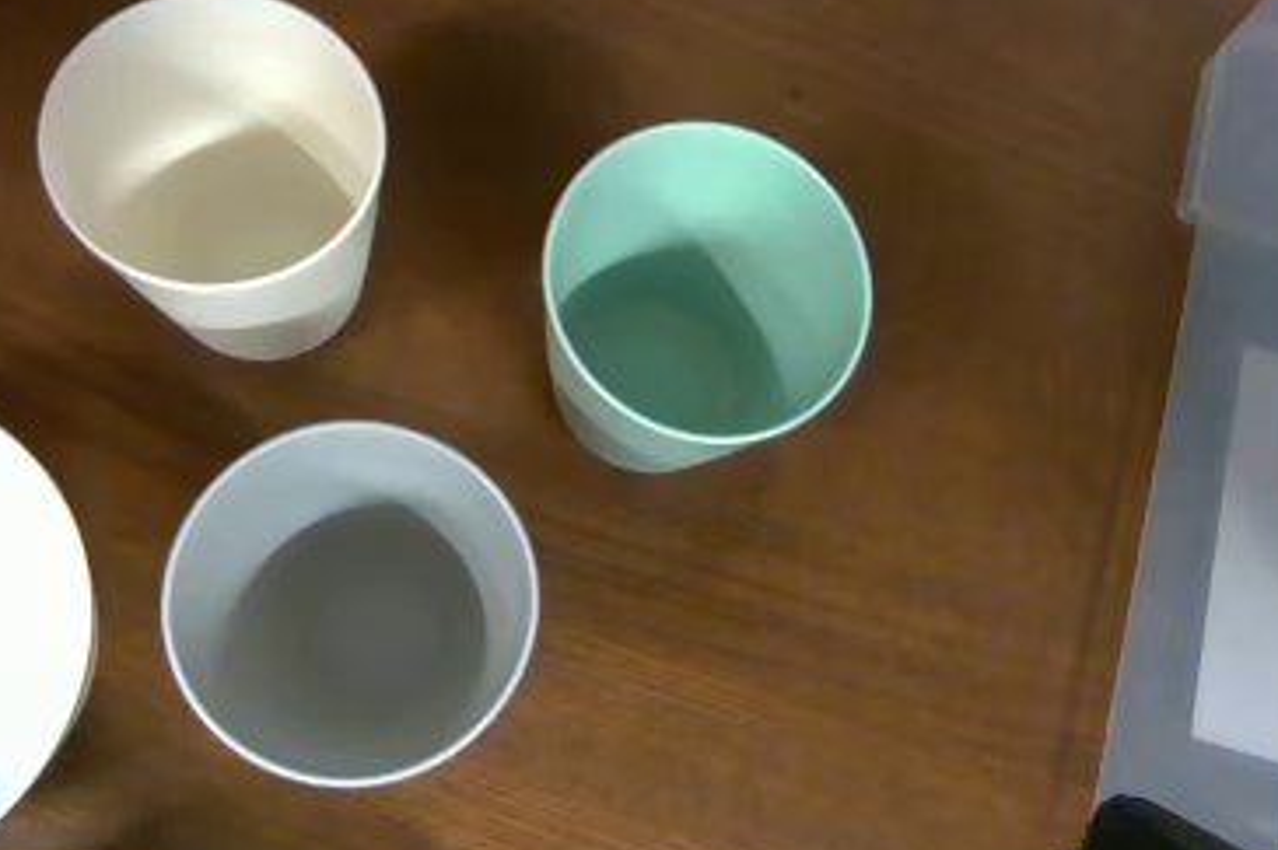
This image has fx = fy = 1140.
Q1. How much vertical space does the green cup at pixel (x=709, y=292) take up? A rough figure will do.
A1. I'd say 83 millimeters.

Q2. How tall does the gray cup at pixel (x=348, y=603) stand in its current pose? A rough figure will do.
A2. Its top is 79 millimeters up.

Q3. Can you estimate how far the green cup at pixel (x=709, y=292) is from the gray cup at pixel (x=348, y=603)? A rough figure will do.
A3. Roughly 138 millimeters.

